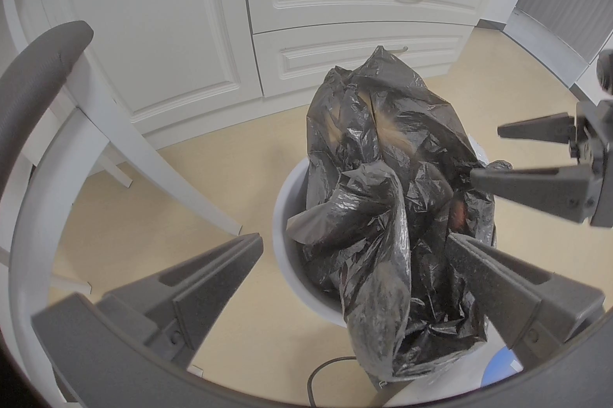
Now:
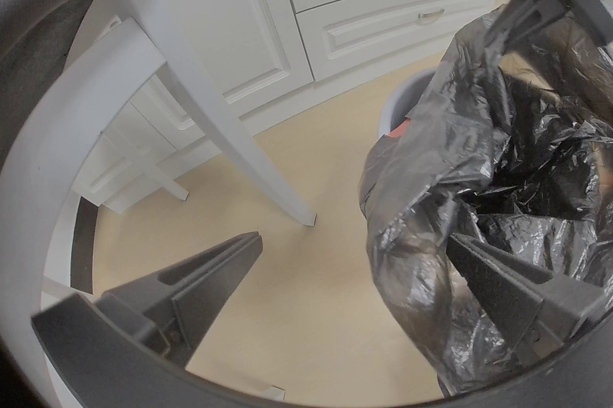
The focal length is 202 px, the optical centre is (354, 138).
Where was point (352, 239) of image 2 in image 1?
[268, 253]
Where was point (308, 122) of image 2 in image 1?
[251, 132]
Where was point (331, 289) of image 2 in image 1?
[245, 292]
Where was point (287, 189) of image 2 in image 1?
[213, 210]
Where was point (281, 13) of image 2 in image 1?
[238, 31]
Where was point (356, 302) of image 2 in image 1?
[264, 306]
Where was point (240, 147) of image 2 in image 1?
[171, 187]
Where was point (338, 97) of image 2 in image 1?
[286, 113]
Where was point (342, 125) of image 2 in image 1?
[282, 143]
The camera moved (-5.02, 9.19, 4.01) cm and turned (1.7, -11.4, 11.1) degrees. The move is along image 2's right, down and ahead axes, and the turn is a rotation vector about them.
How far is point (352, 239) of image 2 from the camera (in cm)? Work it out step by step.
Match in image 1: (268, 253)
Lens distortion: too large to triangulate
Depth ≈ 34.2 cm
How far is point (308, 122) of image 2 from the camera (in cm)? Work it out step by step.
Match in image 1: (251, 132)
Lens distortion: too large to triangulate
Depth ≈ 54.6 cm
